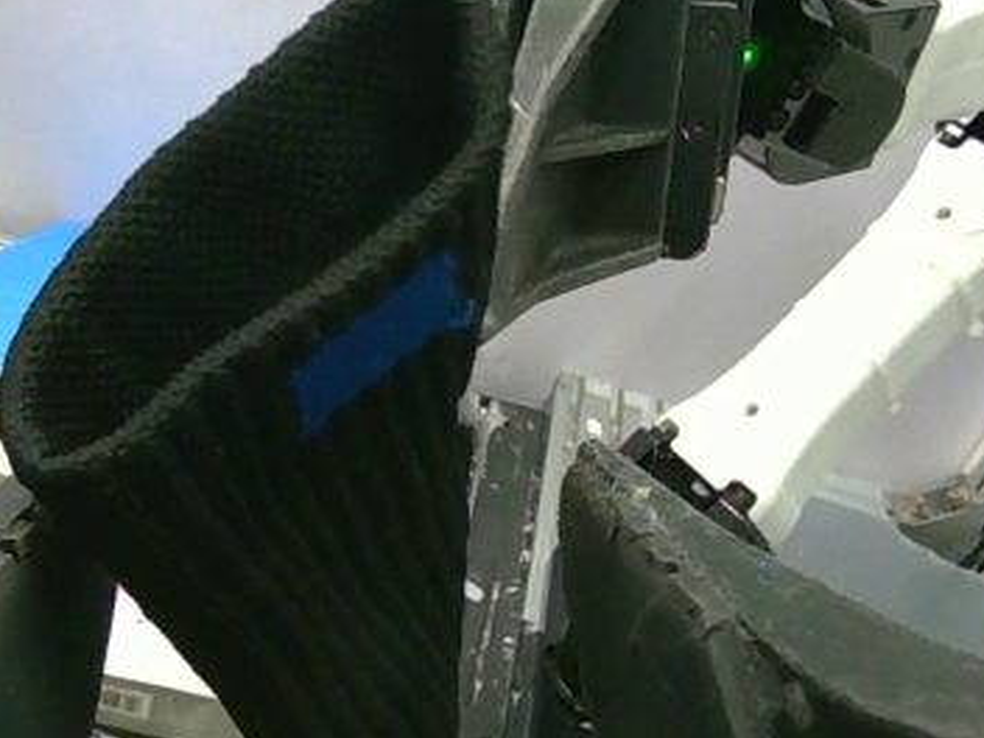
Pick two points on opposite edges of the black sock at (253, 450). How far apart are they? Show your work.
Physical size ~ 4.7 cm
Endpoints: (3, 433), (469, 466)
Size in the image = sqrt((469 - 3)**2 + (466 - 433)**2) = 467 px
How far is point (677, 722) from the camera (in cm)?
9.3
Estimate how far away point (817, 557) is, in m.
0.770
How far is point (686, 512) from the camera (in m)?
0.112
